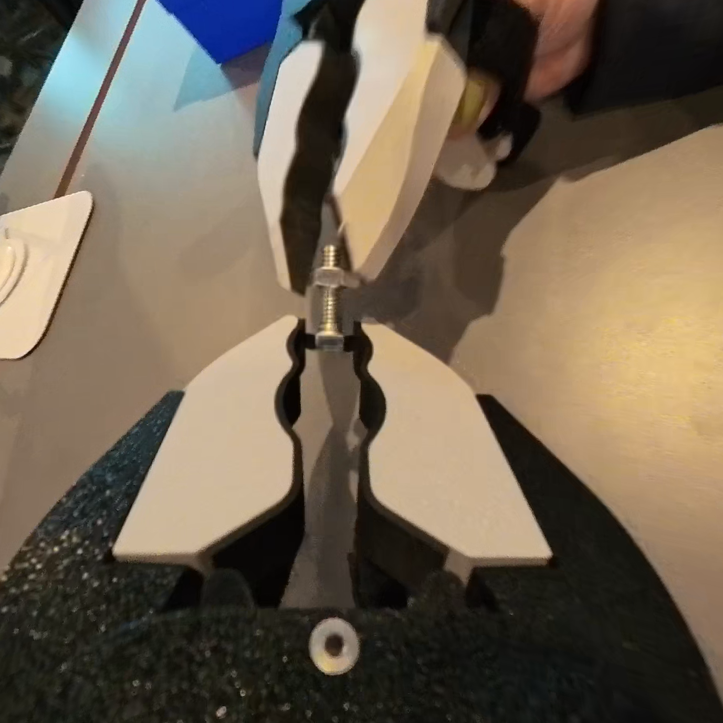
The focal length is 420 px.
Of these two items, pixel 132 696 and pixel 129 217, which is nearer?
pixel 132 696

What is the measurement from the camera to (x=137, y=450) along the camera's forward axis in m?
0.078

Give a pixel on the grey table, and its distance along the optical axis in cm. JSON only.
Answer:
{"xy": [643, 339], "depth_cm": 16.7}

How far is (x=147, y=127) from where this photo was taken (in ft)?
1.237

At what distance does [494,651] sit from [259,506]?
38mm

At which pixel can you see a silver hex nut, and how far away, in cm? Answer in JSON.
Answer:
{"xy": [330, 275], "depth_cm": 11.5}

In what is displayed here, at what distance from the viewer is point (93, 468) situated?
0.240 feet

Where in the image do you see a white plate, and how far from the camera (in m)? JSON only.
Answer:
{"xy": [11, 279], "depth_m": 0.369}

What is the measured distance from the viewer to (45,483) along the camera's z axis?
0.272m

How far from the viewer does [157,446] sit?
79 millimetres

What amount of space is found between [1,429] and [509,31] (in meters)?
0.405

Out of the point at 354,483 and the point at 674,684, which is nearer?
the point at 674,684

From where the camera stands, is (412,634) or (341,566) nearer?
(412,634)

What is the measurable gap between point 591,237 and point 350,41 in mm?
125

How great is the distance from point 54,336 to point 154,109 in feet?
0.768

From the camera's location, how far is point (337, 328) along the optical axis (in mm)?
119

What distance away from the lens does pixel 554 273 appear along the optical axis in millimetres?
188

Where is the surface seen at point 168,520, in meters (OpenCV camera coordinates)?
(-0.031, 0.025, 0.066)

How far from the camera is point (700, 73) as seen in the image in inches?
6.89

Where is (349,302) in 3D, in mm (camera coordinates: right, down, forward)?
(-8, -32, 224)
